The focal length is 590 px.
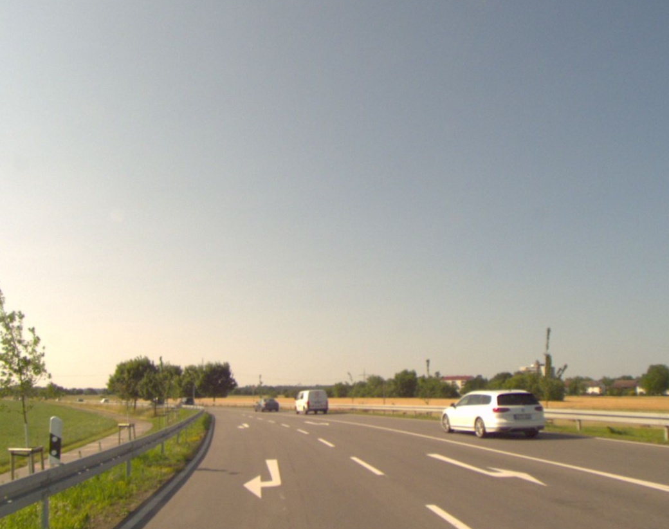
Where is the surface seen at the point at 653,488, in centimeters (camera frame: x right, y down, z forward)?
(503, 353, 904)

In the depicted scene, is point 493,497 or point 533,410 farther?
point 533,410

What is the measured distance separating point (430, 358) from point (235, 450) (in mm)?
28390

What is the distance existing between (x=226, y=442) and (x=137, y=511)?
11.6m

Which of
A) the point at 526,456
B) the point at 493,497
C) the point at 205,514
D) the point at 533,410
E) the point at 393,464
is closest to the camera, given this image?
the point at 205,514

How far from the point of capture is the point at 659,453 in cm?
1350

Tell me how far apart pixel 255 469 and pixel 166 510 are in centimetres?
434

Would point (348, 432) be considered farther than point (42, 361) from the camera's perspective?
Yes

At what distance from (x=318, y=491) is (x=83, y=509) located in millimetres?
3688

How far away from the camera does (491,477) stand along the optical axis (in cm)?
1026

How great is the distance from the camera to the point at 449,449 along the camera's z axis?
15.3m

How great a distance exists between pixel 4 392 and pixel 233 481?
6.71 metres

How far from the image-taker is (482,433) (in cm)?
1729

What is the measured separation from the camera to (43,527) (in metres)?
5.92

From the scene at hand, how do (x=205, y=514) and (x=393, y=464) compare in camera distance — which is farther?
(x=393, y=464)

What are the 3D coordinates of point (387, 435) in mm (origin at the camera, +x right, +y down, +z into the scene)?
(1863, 6204, 20697)

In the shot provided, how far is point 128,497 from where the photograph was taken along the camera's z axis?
871 centimetres

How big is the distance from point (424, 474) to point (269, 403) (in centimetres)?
5021

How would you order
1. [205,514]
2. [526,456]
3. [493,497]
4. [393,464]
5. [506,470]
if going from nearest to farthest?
[205,514]
[493,497]
[506,470]
[393,464]
[526,456]

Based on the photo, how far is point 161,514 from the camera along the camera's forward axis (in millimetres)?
7626

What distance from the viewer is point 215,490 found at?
31.0 feet

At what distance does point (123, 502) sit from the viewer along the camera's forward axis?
322 inches

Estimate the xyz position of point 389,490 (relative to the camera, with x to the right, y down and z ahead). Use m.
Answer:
(0.88, 3.71, 9.18)
